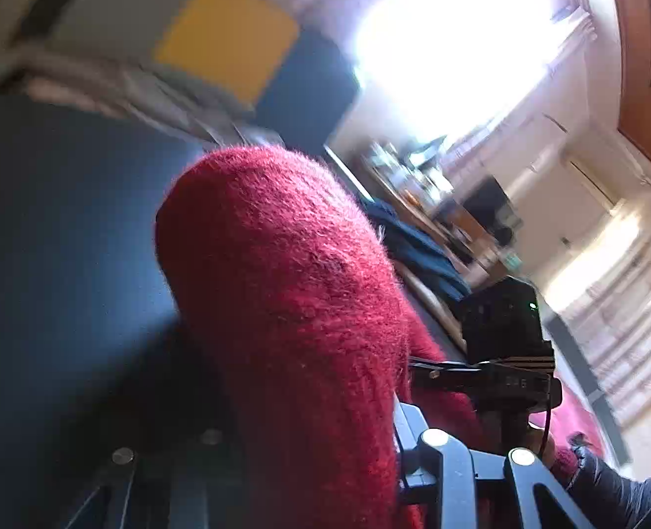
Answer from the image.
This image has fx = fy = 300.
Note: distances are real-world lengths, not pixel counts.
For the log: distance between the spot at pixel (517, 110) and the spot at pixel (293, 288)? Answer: 7.2 ft
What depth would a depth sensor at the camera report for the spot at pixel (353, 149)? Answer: 5.1 ft
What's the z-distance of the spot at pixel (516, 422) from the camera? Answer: 0.5 ft
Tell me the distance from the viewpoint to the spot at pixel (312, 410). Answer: 0.2 ft
